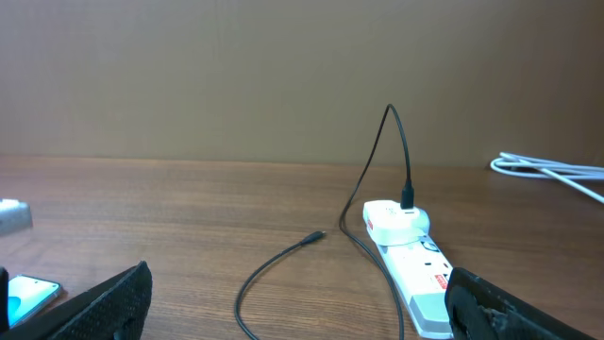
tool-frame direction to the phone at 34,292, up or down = down
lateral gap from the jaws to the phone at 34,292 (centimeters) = left by 29
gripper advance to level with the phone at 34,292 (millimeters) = 169
